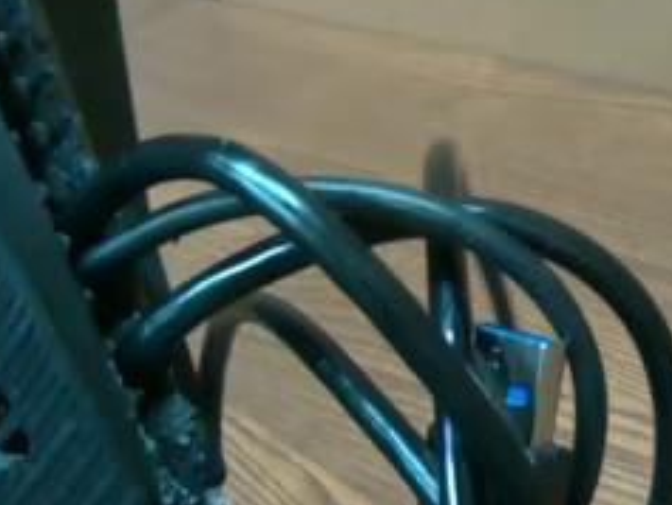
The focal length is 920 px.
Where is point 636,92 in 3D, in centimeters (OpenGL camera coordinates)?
(22.5, 12.2, -67.5)

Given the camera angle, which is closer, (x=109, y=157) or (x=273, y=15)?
(x=109, y=157)

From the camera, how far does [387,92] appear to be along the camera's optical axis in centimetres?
80.8

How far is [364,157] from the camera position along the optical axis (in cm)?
73.7

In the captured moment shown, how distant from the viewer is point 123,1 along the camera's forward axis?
114.3 centimetres

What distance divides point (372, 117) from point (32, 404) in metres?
0.687

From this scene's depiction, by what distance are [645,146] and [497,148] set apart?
4.40 inches

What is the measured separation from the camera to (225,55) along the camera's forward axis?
0.984 metres

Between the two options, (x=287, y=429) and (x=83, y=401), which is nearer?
(x=83, y=401)

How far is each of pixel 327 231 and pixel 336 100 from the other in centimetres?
73.8

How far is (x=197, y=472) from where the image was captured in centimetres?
11.4

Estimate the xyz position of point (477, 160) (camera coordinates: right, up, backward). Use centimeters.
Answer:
(10.5, 6.8, -67.8)

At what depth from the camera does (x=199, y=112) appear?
90.2 centimetres

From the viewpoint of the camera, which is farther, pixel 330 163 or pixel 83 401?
pixel 330 163

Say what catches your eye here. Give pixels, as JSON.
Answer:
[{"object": "blue-tipped plug", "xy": [528, 381]}, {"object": "cables", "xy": [622, 395]}]

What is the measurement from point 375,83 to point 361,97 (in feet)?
0.071

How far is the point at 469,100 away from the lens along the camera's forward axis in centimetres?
74.8

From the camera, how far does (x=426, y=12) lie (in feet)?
2.730
